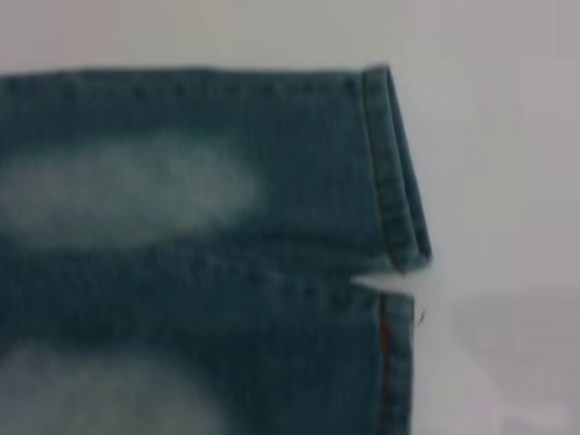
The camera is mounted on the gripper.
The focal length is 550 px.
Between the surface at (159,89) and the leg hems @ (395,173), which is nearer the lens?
leg hems @ (395,173)
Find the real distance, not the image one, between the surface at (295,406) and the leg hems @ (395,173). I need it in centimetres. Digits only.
14.8
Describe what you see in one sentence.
A blurry view shows the lower part of a blue denim garment with faded patches, its two hemmed legs lying side by side on a pale surface.
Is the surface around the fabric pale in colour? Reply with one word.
Yes
